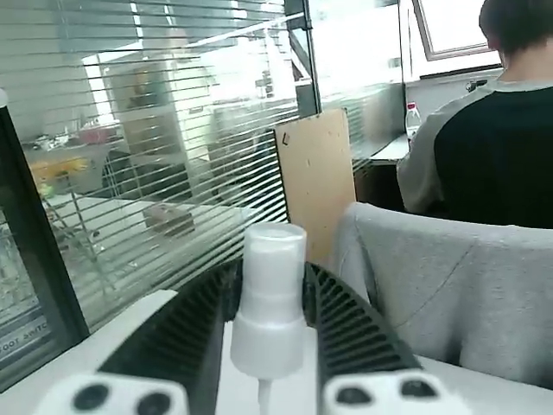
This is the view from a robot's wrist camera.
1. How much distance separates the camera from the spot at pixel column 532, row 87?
About 71.7 centimeters.
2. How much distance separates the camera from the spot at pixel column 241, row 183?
About 114.3 centimeters.
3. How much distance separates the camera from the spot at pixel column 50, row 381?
About 64.7 centimeters.
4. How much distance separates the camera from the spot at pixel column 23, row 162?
About 63.8 centimeters.
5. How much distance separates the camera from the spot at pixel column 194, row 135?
About 97.6 centimeters.
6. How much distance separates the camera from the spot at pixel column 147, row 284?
About 88.6 centimeters.
